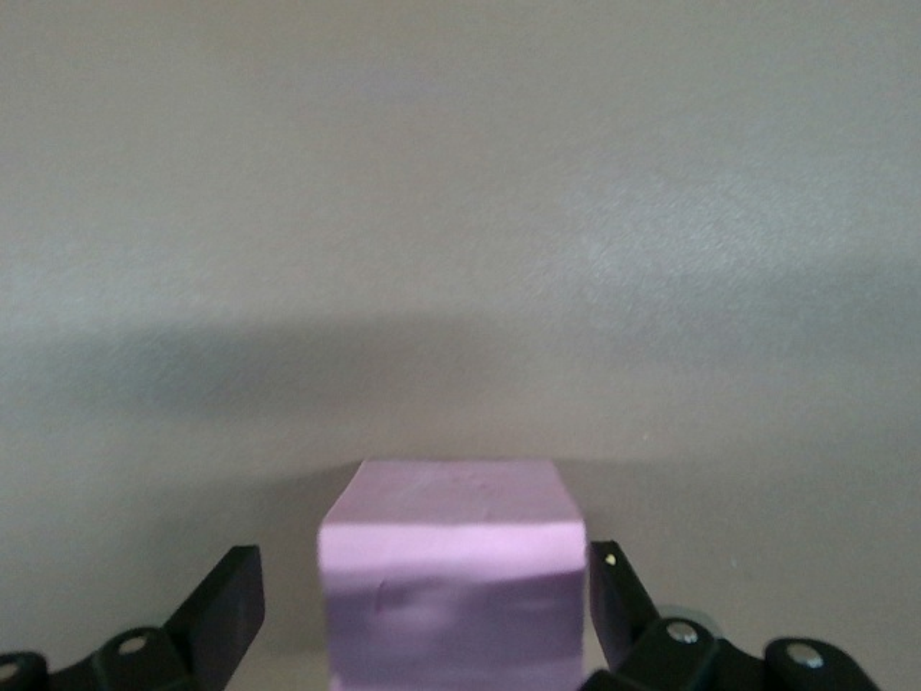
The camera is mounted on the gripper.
State the distance between the gripper fingertips and the loose pink block at pixel (454, 583). Report lengths in m. No need to be exact. Roughly 0.04 m
